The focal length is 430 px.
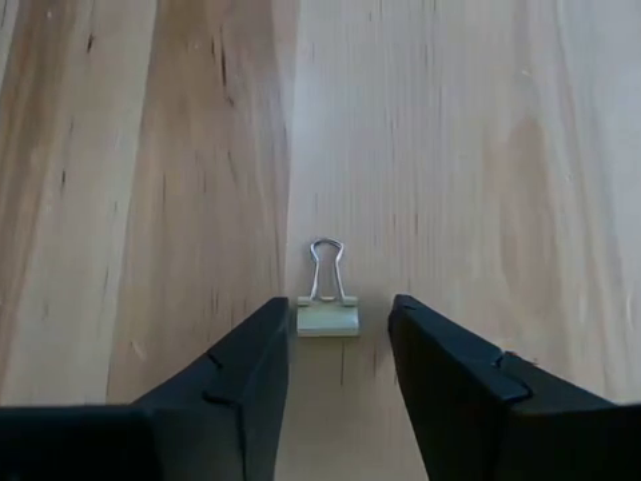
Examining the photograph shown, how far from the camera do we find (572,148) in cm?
11.4

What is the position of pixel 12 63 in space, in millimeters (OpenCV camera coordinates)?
(-88, -50, 120)

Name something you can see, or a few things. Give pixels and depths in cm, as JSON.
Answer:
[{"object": "small pale binder clip", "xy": [327, 315], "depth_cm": 10.6}]

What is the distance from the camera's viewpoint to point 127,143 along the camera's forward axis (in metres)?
0.115

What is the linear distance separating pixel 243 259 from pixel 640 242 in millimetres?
98

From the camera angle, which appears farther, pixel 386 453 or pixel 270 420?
pixel 386 453

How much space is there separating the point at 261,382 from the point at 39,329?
0.236 ft

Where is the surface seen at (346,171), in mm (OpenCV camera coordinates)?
(7, -18, 113)

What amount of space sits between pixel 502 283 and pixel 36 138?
12.8 centimetres

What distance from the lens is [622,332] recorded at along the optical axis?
0.105 m

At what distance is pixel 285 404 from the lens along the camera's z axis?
0.324 feet

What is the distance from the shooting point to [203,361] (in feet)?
0.231

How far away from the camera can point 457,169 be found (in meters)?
0.113

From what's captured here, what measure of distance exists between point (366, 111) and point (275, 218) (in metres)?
0.038

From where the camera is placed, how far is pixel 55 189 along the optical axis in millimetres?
113

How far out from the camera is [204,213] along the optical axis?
0.111 meters

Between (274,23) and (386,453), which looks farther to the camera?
(274,23)
